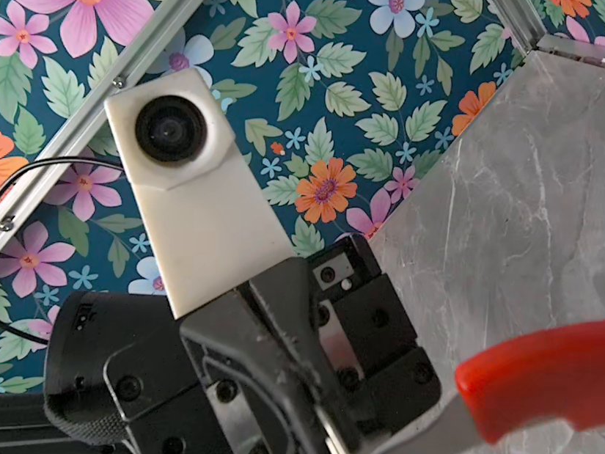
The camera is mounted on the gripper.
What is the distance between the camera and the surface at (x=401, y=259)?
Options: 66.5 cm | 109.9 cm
66.5 cm

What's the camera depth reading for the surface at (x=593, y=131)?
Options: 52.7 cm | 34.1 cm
52.7 cm

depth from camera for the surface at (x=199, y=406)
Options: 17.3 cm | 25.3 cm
17.3 cm

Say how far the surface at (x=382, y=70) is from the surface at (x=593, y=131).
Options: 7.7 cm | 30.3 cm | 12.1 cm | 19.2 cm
30.3 cm

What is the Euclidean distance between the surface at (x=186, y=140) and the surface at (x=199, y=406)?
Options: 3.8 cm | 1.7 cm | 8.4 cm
8.4 cm

